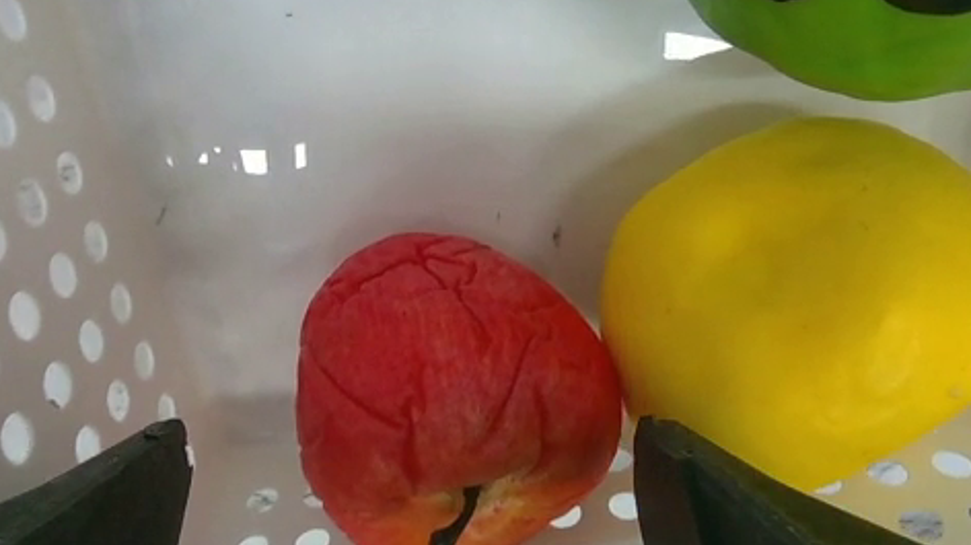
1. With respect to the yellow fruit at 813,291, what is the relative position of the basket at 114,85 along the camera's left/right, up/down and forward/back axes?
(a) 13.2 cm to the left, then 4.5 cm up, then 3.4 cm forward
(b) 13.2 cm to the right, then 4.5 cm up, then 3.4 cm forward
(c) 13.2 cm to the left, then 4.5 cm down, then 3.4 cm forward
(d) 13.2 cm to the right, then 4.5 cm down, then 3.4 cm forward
a
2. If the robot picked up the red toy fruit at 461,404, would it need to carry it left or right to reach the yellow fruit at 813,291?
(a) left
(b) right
b
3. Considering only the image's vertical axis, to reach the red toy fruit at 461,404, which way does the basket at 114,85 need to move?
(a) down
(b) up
a
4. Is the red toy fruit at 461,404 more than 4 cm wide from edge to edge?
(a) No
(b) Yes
b
